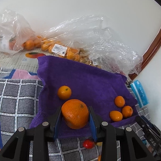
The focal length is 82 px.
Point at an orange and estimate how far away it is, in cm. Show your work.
Pixel: (75, 113)
Opposite edges: (63, 118), (88, 109)
Size in pixels = sqrt((88 - 63)**2 + (118 - 109)**2) = 27 px
True size ~ 3.3 cm
Distance from the camera = focal length * true size / size in pixels = 82 * 3.3 / 27 = 10.0 cm
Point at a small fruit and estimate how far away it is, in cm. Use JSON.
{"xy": [64, 92], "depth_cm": 16.9}
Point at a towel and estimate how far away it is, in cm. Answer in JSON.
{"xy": [89, 81], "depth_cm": 27.2}
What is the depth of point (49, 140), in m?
0.06
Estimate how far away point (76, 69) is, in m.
0.26
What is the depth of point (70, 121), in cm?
9.3
